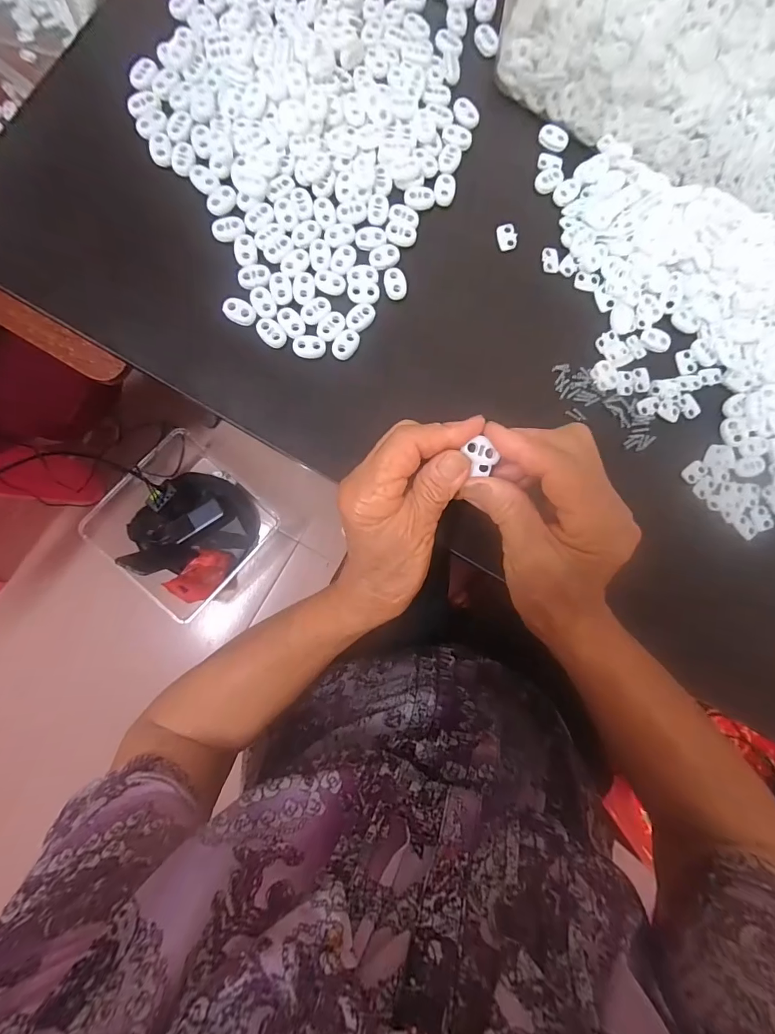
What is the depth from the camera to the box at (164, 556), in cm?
93.6
